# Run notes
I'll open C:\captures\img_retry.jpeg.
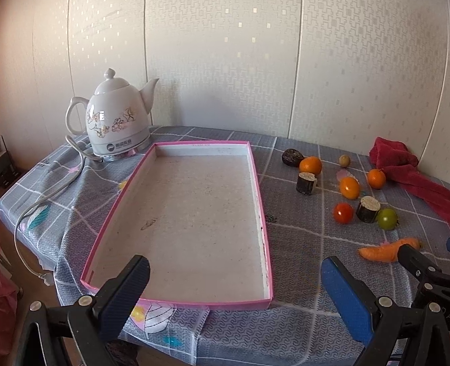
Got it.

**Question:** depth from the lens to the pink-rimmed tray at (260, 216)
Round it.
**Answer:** 0.23 metres

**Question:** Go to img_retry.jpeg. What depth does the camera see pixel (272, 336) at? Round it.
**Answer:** 0.14 metres

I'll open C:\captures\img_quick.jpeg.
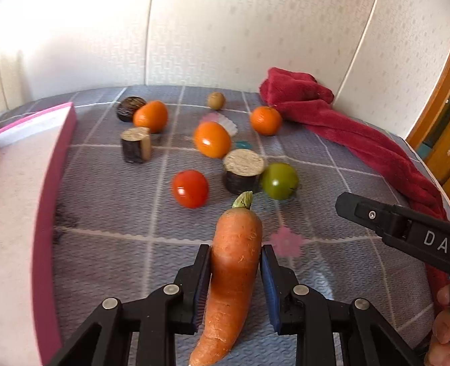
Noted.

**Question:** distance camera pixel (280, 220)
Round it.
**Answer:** 0.17 metres

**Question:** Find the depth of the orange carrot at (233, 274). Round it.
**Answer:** 0.10 metres

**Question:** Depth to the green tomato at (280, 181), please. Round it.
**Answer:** 0.16 metres

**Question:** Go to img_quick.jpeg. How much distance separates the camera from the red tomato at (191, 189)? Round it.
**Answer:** 0.15 metres

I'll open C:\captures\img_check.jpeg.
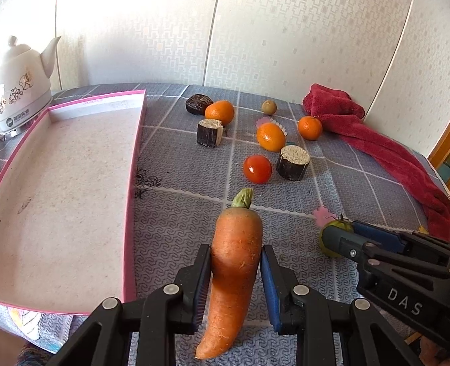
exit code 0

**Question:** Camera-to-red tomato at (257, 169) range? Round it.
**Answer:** 0.20 metres

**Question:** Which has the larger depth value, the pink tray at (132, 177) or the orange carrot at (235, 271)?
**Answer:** the pink tray

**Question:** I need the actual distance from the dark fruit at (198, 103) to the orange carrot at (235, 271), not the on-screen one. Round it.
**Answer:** 0.25 metres

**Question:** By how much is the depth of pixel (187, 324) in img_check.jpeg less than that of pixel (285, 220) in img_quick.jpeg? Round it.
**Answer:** 0.11 metres

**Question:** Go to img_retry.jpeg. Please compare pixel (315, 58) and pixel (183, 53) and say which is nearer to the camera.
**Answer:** pixel (315, 58)

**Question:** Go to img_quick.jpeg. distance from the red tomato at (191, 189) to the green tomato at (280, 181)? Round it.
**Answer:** 0.07 metres

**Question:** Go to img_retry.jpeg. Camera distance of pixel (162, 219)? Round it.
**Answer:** 0.26 metres

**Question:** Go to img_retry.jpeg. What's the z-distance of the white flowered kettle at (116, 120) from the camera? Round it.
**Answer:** 0.36 metres

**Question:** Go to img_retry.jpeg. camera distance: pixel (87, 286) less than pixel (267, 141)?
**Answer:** yes

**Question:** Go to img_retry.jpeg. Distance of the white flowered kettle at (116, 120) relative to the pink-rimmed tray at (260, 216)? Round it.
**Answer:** 0.33 metres

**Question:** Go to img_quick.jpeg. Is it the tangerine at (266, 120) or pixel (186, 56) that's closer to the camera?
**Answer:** the tangerine at (266, 120)

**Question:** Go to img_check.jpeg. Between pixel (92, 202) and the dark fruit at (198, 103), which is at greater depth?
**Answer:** the dark fruit at (198, 103)

